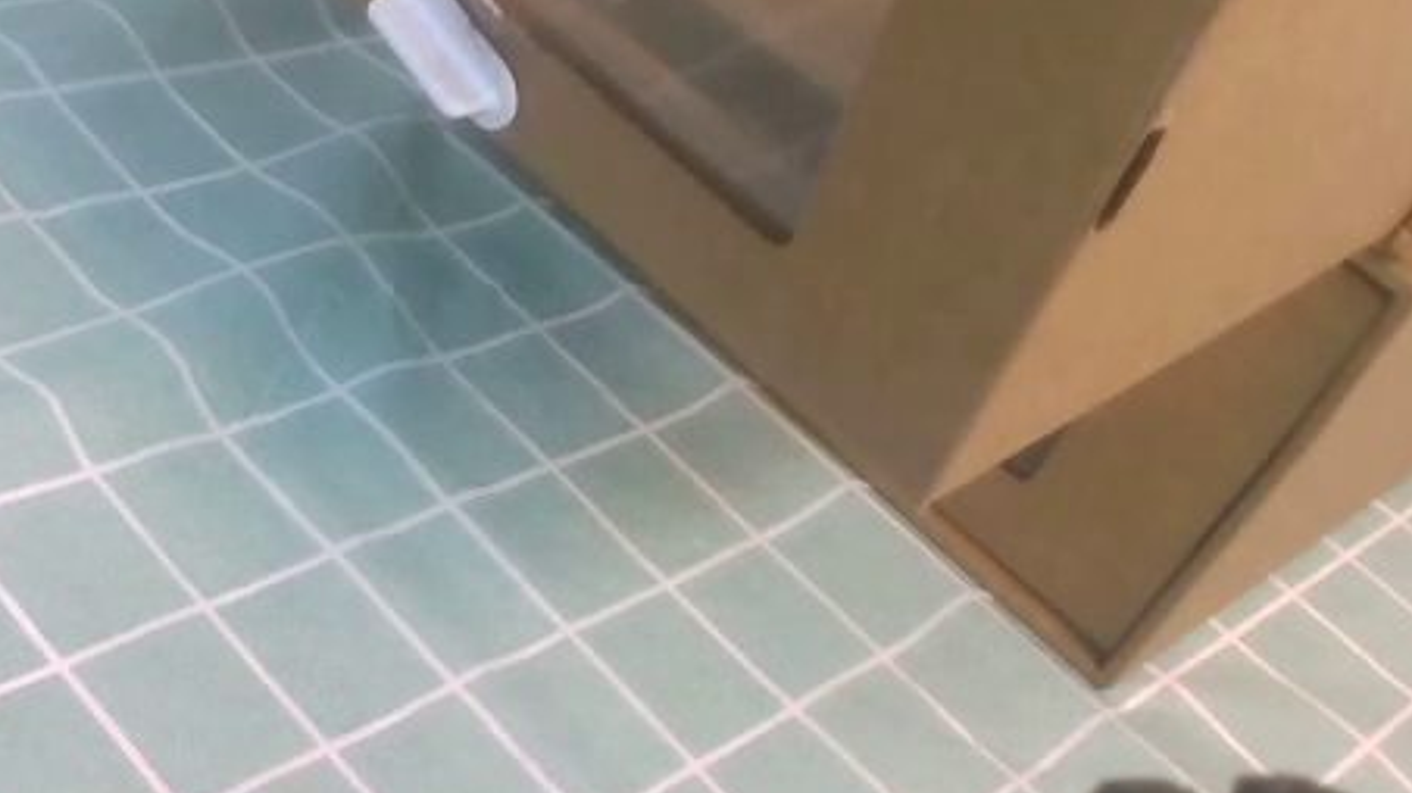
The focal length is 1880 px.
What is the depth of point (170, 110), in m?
0.580
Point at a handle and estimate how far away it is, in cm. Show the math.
Pixel: (442, 42)
Edge pixels: (412, 77), (477, 27)
Span in pixels = √((477 − 412)² + (77 − 27)²) = 82 px
Real span ≈ 1.5 cm
Depth = focal length × real span ÷ span in pixels = 1880 × 1.5 ÷ 82 = 34.4 cm
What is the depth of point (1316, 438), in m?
0.454
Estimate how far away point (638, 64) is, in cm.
34.8
